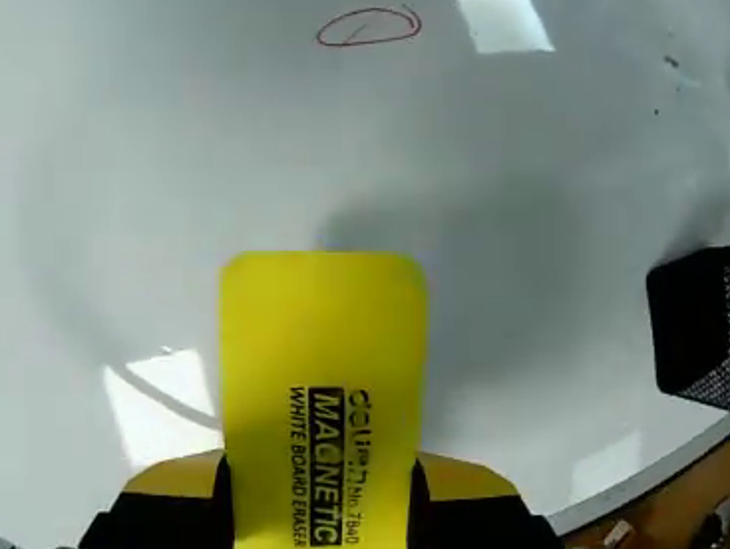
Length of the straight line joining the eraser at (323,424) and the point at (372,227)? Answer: roughly 10.4 centimetres
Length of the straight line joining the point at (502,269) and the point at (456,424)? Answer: roughly 7.2 centimetres
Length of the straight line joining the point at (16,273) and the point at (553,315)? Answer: roughly 26.4 centimetres
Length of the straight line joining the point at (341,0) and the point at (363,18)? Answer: roughly 1.6 centimetres
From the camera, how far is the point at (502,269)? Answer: Close to 18.1 centimetres.
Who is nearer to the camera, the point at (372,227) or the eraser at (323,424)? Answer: Closer: the eraser at (323,424)
